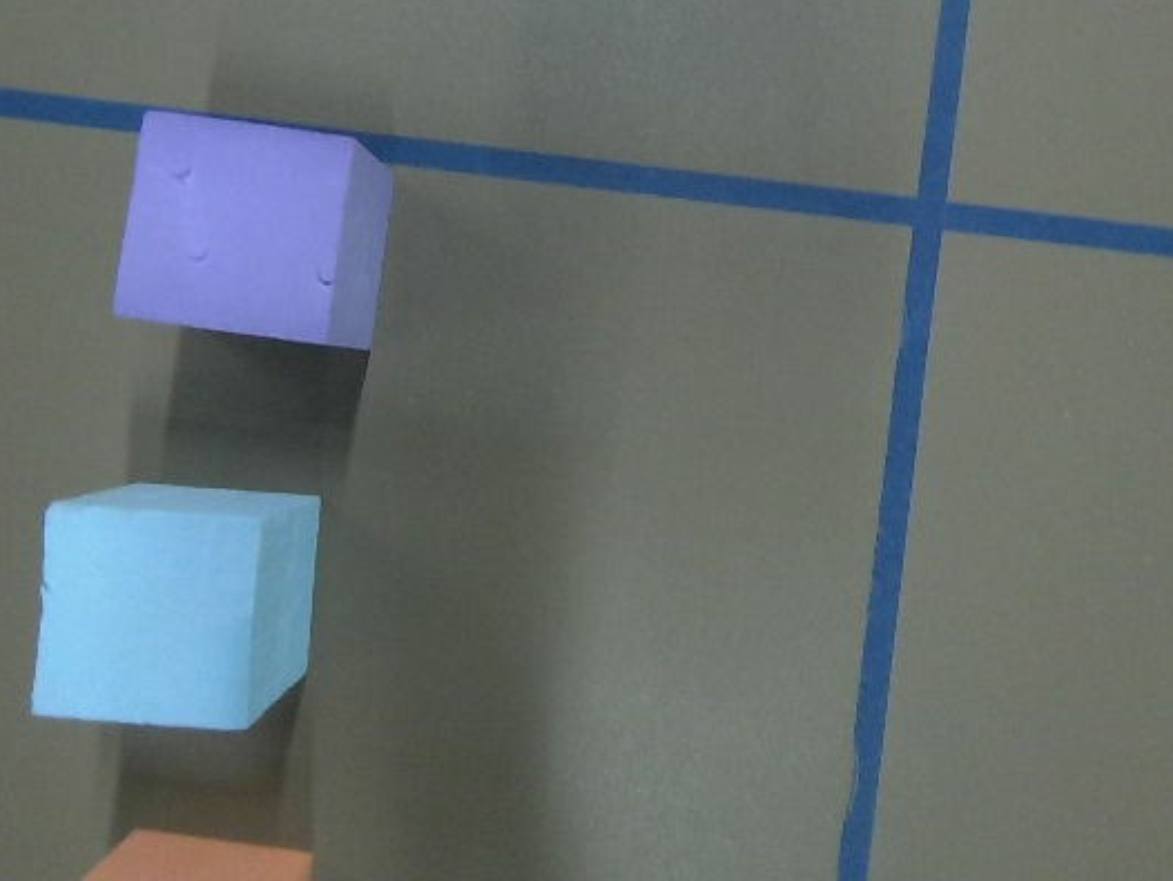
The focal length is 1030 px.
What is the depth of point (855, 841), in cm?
34.3
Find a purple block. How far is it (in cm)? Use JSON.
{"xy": [257, 224], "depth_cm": 29.2}
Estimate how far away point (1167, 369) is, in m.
0.349
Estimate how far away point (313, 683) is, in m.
0.346
